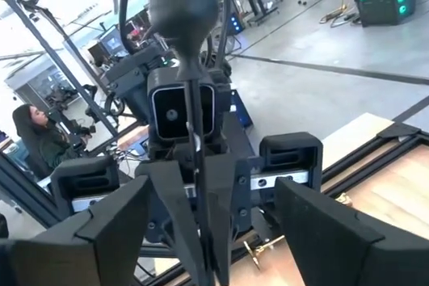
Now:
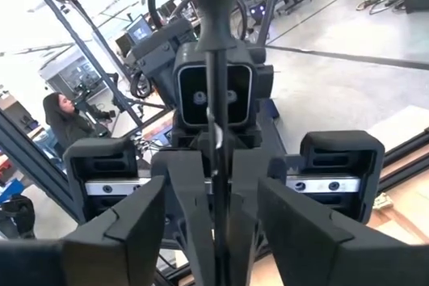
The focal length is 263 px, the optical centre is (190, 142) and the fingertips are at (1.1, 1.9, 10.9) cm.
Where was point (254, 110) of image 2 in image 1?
[218, 122]
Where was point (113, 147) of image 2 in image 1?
[97, 165]
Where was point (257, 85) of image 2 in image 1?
[219, 101]
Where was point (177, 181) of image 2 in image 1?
[160, 187]
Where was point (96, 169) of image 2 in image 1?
[82, 187]
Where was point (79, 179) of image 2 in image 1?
[66, 198]
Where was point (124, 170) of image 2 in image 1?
[107, 185]
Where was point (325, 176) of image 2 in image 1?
[281, 172]
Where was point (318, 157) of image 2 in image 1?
[274, 156]
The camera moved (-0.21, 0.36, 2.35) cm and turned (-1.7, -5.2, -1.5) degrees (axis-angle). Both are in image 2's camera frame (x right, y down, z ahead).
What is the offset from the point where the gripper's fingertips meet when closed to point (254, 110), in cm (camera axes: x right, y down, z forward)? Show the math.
Same point in image 1: (218, 122)
Lens distortion: small
With the camera's turn undone = (218, 122) rotated by (1.7, 5.2, 1.5) degrees = (243, 115)
Disparity in x = 243 − 254 = -11 px
Pixels from centre = 243 − 190 = 53 px
Depth = (focal length × move right − pixels from centre × move ahead) / disparity = (263 × (-0.21) − 53 × 2.35) / (-11) = (-55.23 − 124.55) / (-11) = -179.78 / (-11) = 16.3 cm
Right of the camera = (x − centre x) × depth / focal length = (254 − 190) × 16.3 / 263 = 4.0 cm
Down from the camera = (y − centre y) × depth / focal length = (110 − 142) × 16.3 / 263 = -2.0 cm
From the fingertips = (right, down, depth) − fingertips = (4.0, -2.0, 16.3) − (1.1, 1.9, 10.9) = (2.9, -3.9, 5.4) cm
Between the fingers? no
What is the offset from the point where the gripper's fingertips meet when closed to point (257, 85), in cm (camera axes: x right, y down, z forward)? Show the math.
Same point in image 1: (219, 101)
Lens distortion: small
With the camera's turn undone = (219, 101) rotated by (1.7, 5.2, 1.5) degrees = (245, 93)
Disparity in x = 245 − 257 = -12 px
Pixels from centre = 245 − 190 = 55 px
Depth = (focal length × move right − pixels from centre × move ahead) / disparity = (263 × (-0.21) − 55 × 2.35) / (-12) = (-55.23 − 129.25) / (-12) = -184.48 / (-12) = 15.4 cm
Right of the camera = (x − centre x) × depth / focal length = (257 − 190) × 15.4 / 263 = 3.9 cm
Down from the camera = (y − centre y) × depth / focal length = (85 − 142) × 15.4 / 263 = -3.3 cm
From the fingertips = (right, down, depth) − fingertips = (3.9, -3.3, 15.4) − (1.1, 1.9, 10.9) = (2.8, -5.2, 4.5) cm
Between the fingers? no
